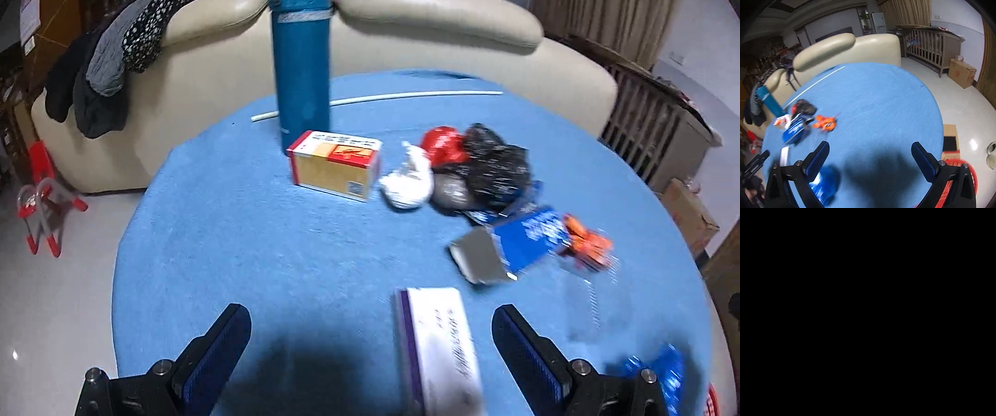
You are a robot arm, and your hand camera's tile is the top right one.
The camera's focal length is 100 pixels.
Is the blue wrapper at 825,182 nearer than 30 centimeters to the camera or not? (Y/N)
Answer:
Y.
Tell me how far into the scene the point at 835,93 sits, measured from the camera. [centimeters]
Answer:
~39.8 centimeters.
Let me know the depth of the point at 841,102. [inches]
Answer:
~13.5 inches.
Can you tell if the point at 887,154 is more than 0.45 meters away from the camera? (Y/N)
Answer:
N.
